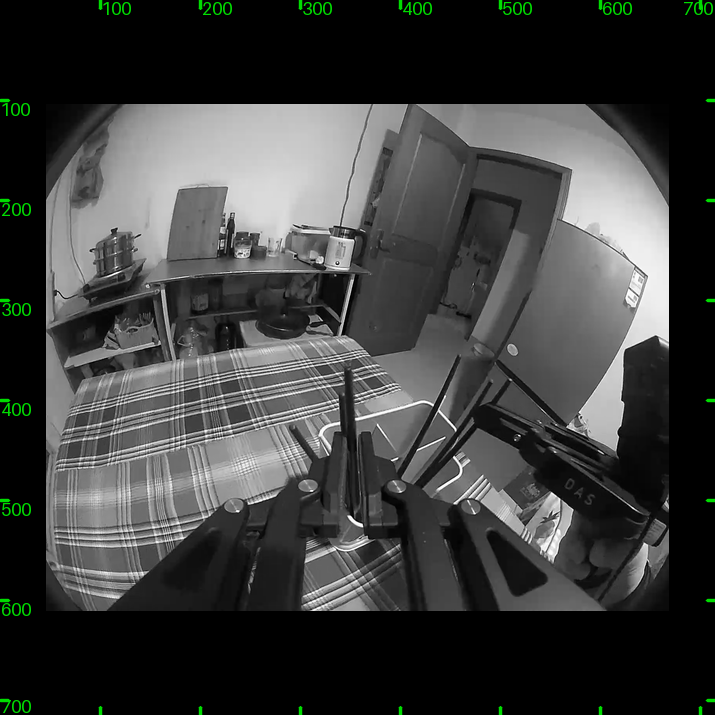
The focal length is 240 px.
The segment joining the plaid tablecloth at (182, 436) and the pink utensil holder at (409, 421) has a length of 341 millimeters.
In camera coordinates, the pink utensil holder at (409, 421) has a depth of 288 millimeters.
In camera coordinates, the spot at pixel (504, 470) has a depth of 1078 millimeters.
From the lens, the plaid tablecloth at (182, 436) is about 298 millimeters away.
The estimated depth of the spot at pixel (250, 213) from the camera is 1090 millimeters.
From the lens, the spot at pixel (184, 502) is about 224 millimeters away.
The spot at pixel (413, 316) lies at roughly 1925 millimeters from the camera.
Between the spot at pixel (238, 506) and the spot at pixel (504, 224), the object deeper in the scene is the spot at pixel (504, 224).
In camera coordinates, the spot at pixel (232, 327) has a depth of 1391 millimeters.
